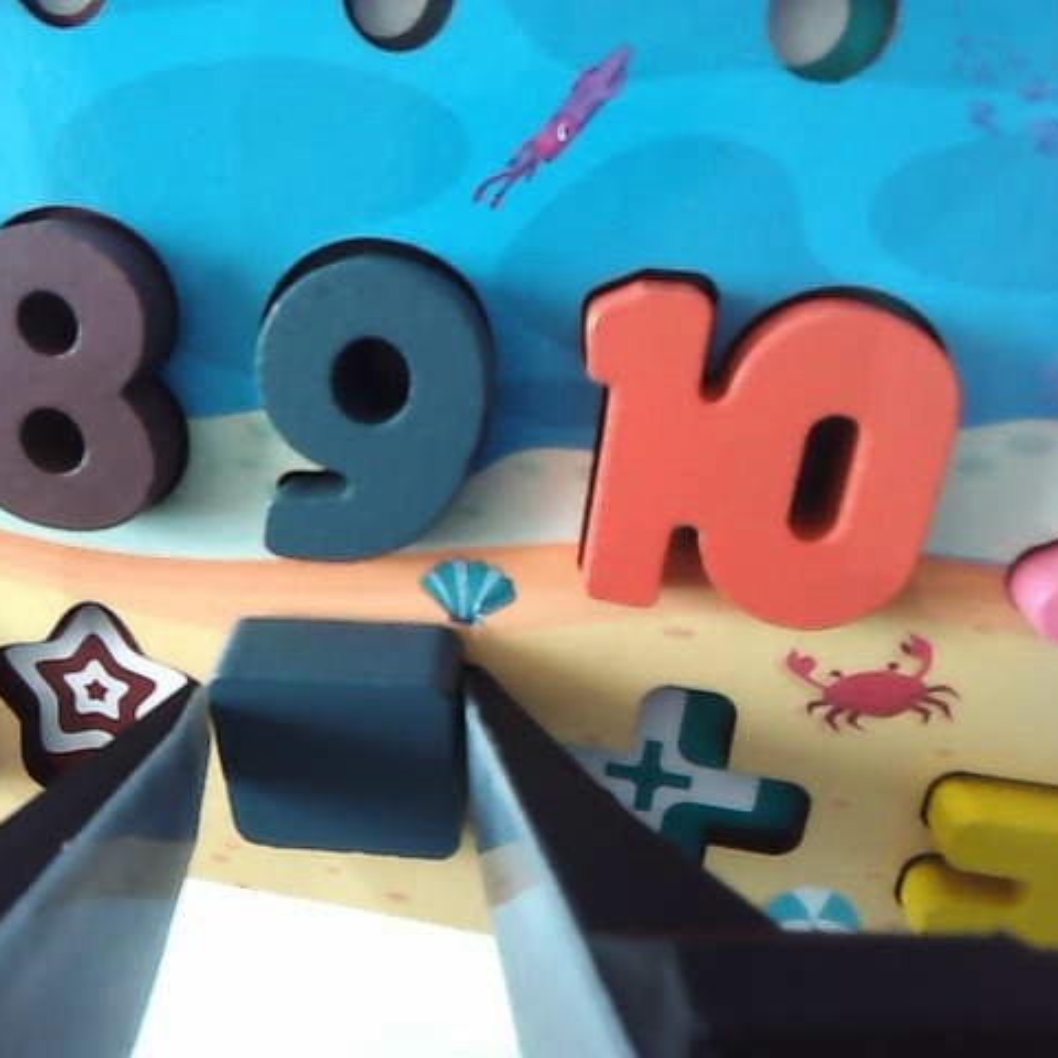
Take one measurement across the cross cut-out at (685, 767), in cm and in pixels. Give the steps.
Real size ≈ 2.8 cm
Endpoints: (639, 713), (756, 851)
Size in the image = √((756 − 639)² + (851 − 713)²) = 181 px
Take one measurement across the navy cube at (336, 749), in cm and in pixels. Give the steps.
Real size ≈ 2.9 cm
Endpoints: (333, 850), (342, 619)
Size in the image = √((342 − 333)² + (850 − 619)²) = 231 px
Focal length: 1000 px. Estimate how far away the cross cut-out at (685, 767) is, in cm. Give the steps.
Distance = focal length × real size / size in the image = 1000 × 2.8 / 181 = 15.5 cm
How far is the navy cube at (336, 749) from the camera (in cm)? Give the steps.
Distance = focal length × real size / size in the image = 1000 × 2.9 / 231 = 12.6 cm
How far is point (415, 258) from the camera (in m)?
0.13
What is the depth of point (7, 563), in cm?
15.6
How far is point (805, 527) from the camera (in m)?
0.13
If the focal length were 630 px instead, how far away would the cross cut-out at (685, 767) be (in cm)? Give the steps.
Distance = focal length × real size / size in the image = 630 × 2.8 / 181 = 9.7 cm
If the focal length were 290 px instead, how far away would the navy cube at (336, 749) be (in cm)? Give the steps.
Distance = focal length × real size / size in the image = 290 × 2.9 / 231 = 3.6 cm
